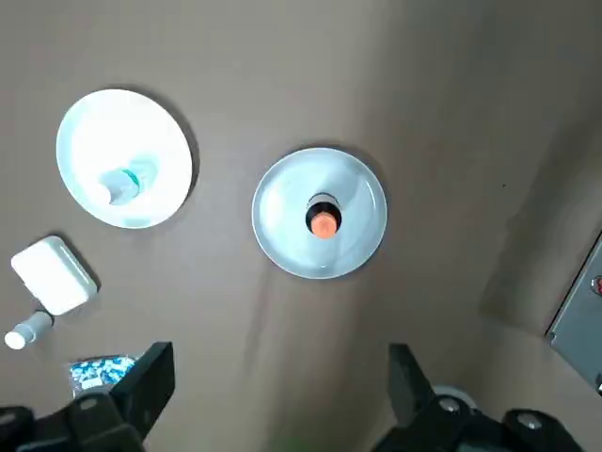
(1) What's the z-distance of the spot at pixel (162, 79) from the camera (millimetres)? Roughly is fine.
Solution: It's roughly 470mm from the lens.
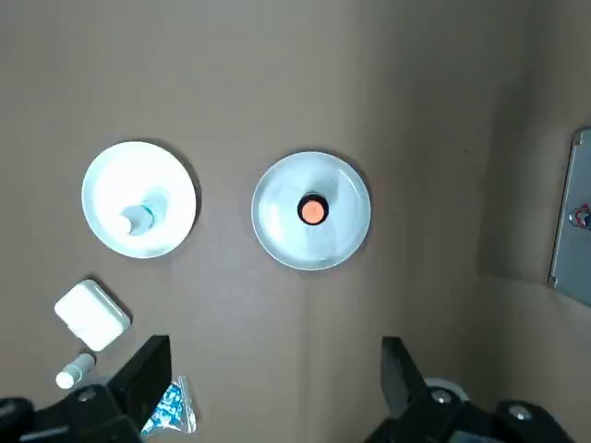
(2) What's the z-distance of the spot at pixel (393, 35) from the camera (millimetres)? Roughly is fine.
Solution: It's roughly 526mm from the lens.
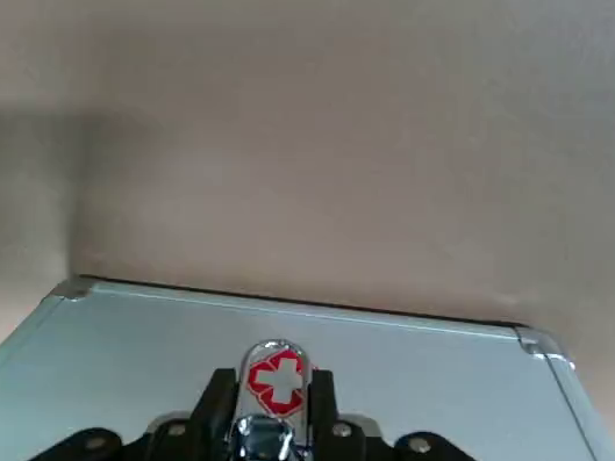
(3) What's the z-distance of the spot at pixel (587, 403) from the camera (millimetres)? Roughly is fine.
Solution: It's roughly 175mm from the lens.
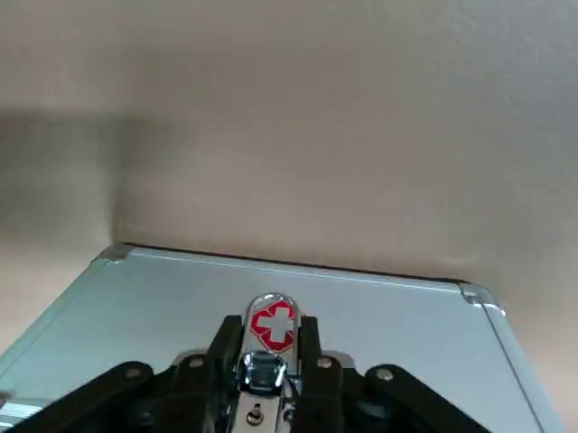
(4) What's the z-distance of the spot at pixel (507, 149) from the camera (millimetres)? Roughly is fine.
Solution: It's roughly 172mm from the lens.
